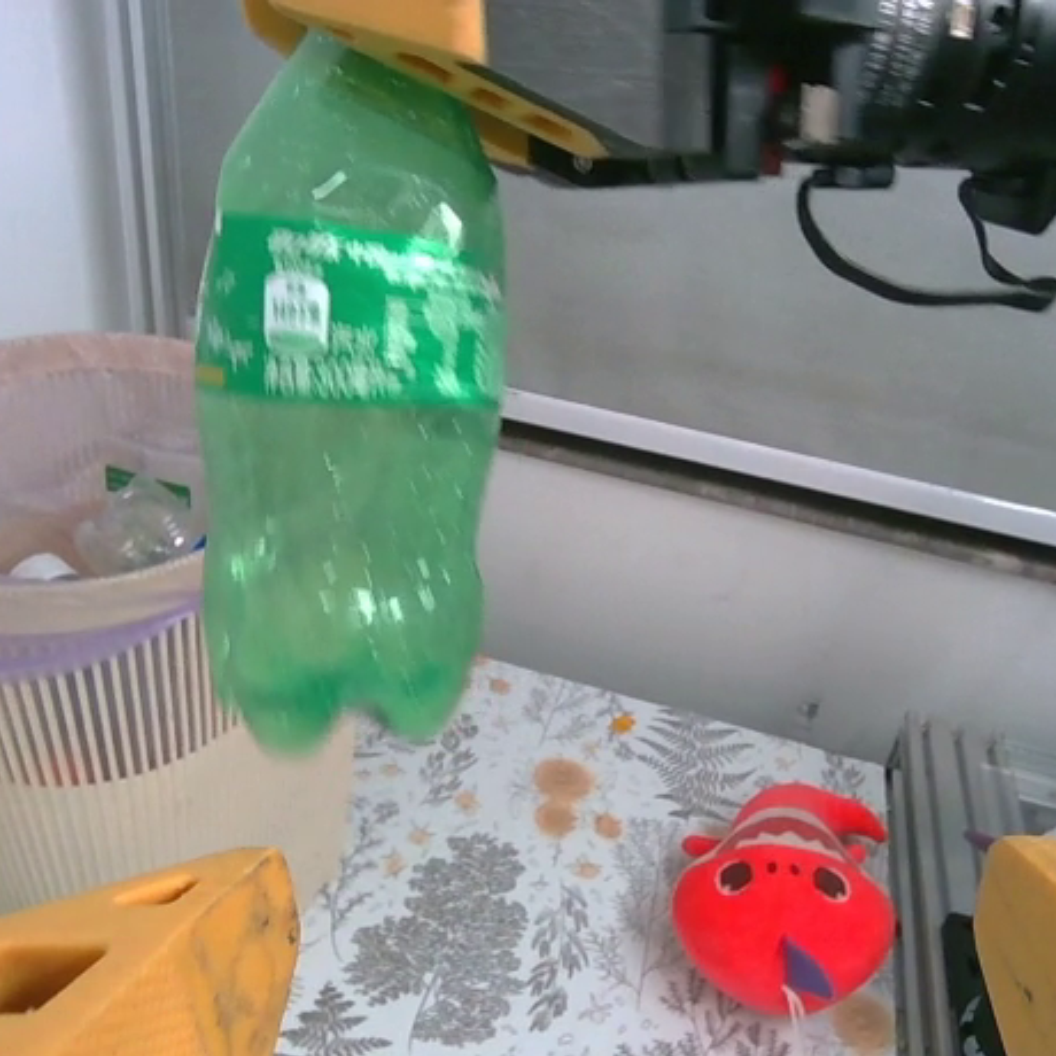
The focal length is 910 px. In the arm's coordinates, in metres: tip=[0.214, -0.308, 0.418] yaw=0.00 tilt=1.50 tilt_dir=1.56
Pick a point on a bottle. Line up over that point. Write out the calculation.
Bottle: at (354, 274)
Where the gripper would land: below the picture
Gap right in the picture ≈ -0.053 m
Gap up in the picture ≈ 0.093 m
Picture right, in the arm's axes = (cos(yaw), sin(yaw)) = (cos(0.00), sin(0.00)) = (1.000, 0.000)
Picture up, in the arm's axes = (-sin(yaw), cos(yaw)) = (0.000, 1.000)
Move = gap right · picture right + gap up · picture up = -0.053 · (1.000, 0.000) + 0.093 · (0.000, 1.000) = (-0.053, 0.093) m
Target = tip + move = (0.214, -0.308) + (-0.053, 0.093) = (0.161, -0.215) m
Length of the move = √((-0.053)² + 0.093²) = 0.107 m
Lined up to begin with (within 0.02 m)? 0.107 ≥ 0.02, so no
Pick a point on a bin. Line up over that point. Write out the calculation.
Bin: at (72, 758)
Where the gripper would land: below the picture
Gap right in the picture ≈ -0.200 m
Gap up in the picture ≈ 0.211 m
Picture right, in the arm's axes = (cos(yaw), sin(yaw)) = (cos(0.00), sin(0.00)) = (1.000, 0.000)
Picture up, in the arm's axes = (-sin(yaw), cos(yaw)) = (0.000, 1.000)
Move = gap right · picture right + gap up · picture up = -0.200 · (1.000, 0.000) + 0.211 · (0.000, 1.000) = (-0.200, 0.211) m
Target = tip + move = (0.214, -0.308) + (-0.200, 0.211) = (0.014, -0.097) m
Length of the move = √((-0.200)² + 0.211²) = 0.291 m
Lined up to begin with (within 0.02 m)? 0.291 ≥ 0.02, so no
